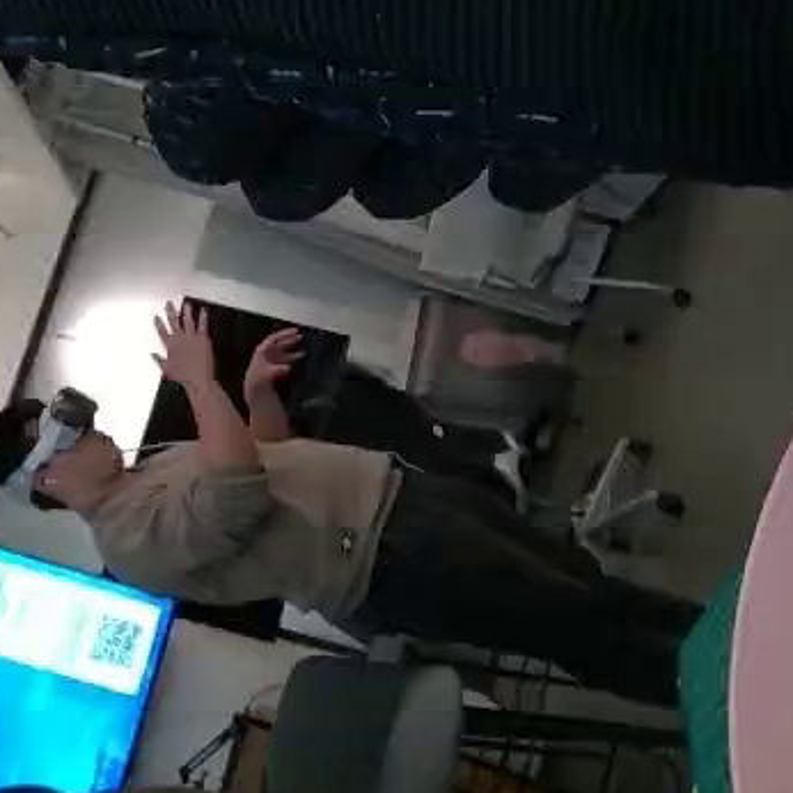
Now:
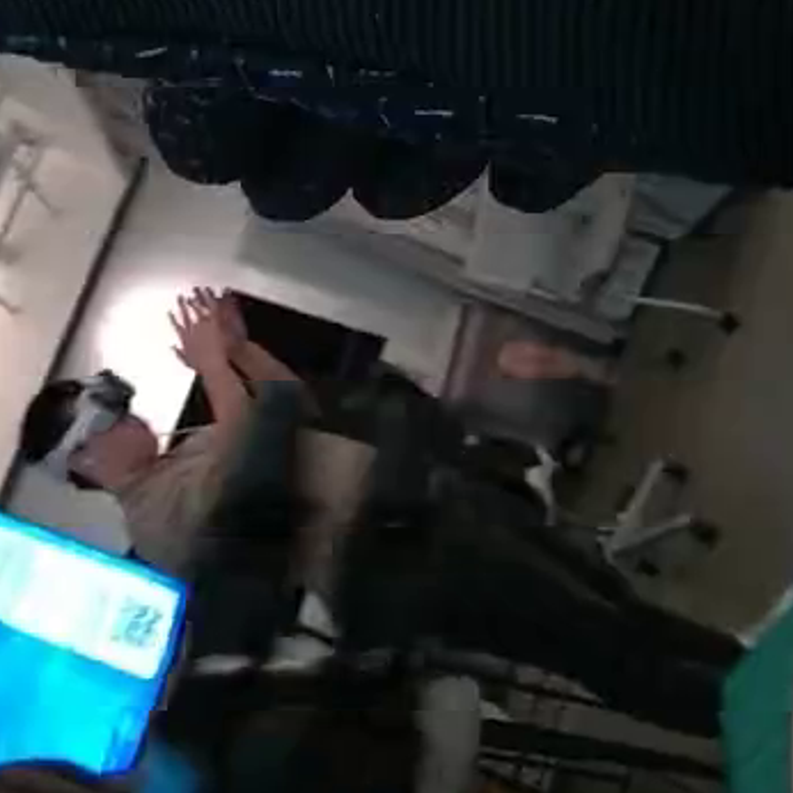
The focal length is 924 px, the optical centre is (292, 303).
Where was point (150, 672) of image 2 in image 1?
[133, 688]
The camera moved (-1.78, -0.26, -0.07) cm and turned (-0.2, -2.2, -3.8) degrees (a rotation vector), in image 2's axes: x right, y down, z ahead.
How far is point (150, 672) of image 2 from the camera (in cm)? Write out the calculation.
Match in image 1: (133, 688)
Lens distortion: small
Without the rotation = (133, 688) rotated by (0.2, 2.2, 3.8) degrees = (145, 672)
Parallax in x = 145 - 150 = -5 px, too small to triangulate
Estimated depth: about 284.5 cm
